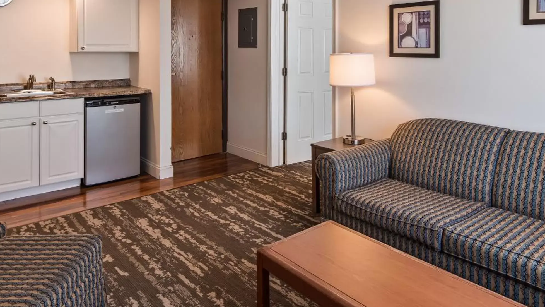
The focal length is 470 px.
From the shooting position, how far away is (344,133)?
14.3ft

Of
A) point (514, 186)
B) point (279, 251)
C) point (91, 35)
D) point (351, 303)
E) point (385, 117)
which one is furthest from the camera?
point (91, 35)

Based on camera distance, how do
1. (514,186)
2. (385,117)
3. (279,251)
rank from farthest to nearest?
1. (385,117)
2. (514,186)
3. (279,251)

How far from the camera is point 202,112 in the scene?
232 inches

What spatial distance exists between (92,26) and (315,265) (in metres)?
3.80

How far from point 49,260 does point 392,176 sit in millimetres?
2358

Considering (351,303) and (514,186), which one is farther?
(514,186)

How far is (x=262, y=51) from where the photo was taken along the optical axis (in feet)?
17.5

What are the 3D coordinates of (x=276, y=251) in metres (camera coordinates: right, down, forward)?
(0.02, 0.45, 2.17)

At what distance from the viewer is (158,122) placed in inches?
195

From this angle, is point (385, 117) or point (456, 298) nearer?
point (456, 298)

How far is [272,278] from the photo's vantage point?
2781 mm

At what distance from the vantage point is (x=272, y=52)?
203 inches

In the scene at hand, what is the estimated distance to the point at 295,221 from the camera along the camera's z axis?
3.70 metres

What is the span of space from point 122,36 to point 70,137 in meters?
1.20

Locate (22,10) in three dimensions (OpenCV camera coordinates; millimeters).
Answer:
(-2409, -1371, 4656)

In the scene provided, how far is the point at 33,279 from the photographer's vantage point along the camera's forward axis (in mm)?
1832

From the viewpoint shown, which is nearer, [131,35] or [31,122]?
[31,122]

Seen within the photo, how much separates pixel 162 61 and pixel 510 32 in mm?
3187

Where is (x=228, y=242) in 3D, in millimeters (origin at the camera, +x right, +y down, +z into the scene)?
(-307, 626, 3296)

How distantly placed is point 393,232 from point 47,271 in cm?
183

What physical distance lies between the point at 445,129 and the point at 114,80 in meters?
3.67

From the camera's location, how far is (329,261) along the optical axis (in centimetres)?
207
